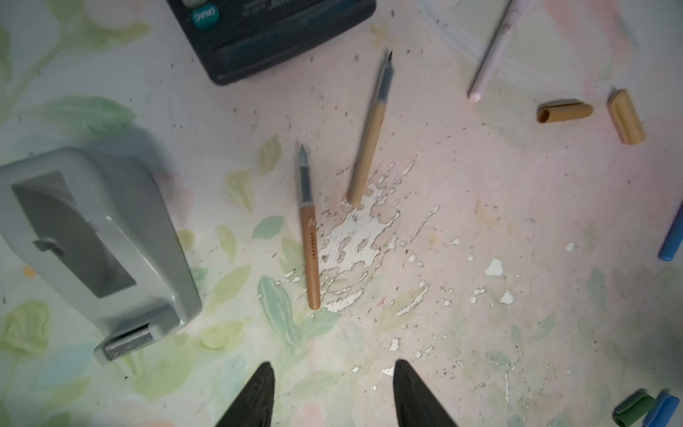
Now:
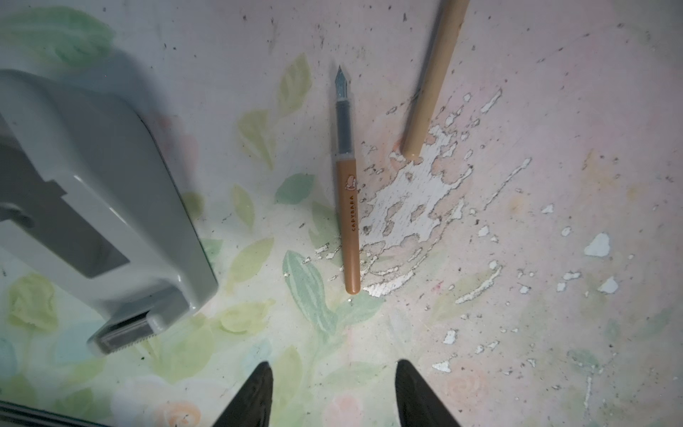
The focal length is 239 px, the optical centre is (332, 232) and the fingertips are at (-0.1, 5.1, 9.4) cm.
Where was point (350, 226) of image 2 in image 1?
[311, 255]
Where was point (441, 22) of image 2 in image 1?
[370, 117]
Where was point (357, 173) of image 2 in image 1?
[316, 216]
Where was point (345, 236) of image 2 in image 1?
[308, 263]
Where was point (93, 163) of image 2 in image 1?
[121, 208]
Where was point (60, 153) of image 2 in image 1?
[101, 202]
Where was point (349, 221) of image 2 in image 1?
[310, 251]
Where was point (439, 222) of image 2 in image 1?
[378, 252]
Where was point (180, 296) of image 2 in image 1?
[173, 312]
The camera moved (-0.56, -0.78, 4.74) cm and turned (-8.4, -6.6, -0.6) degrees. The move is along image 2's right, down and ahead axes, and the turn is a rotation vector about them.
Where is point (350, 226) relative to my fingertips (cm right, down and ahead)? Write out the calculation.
In image 1: (311, 255)
Lens distortion: small
Corrected for the turn = (311, 255) rotated by (8.4, 6.6, 0.6) degrees = (339, 220)
Parallax in x = 339 - 350 = -11 px
Pixels from centre = 339 - 332 = 7 px
Depth = (focal length * move right - pixels from centre * move ahead) / parallax = (239 * (-0.56) - 7 * 4.74) / (-11) = (-133.84 - 33.18) / (-11) = -167.02 / (-11) = 15.2 cm
Right of the camera = (x - centre x) * depth / focal length = (350 - 332) * 15.2 / 239 = 1.1 cm
Down from the camera = (y - centre y) * depth / focal length = (226 - 232) * 15.2 / 239 = -0.4 cm
Offset = (right, down, depth) - fingertips = (1.1, -0.4, 15.2) - (-0.1, 5.1, 9.4) = (1.2, -5.5, 5.8) cm
Between the fingers? no
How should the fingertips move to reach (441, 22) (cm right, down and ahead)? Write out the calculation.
In image 1: (370, 117)
Lens distortion: small
Corrected for the turn = (370, 117) rotated by (8.4, 6.6, 0.6) degrees = (405, 67)
Parallax in y = 67 - 22 = 45 px
Pixels from centre = 67 - 232 = -165 px
Depth = (focal length * move down - pixels from centre * move ahead) / parallax = (239 * (-0.78) - (-165) * 4.74) / 45 = (-186.42 - (-782.1)) / 45 = 595.68 / 45 = 13.2 cm
Right of the camera: about 6.1 cm
Down from the camera: about -10.9 cm
Offset = (right, down, depth) - fingertips = (6.1, -10.9, 13.2) - (-0.1, 5.1, 9.4) = (6.2, -16.0, 3.8) cm
Between the fingers? no
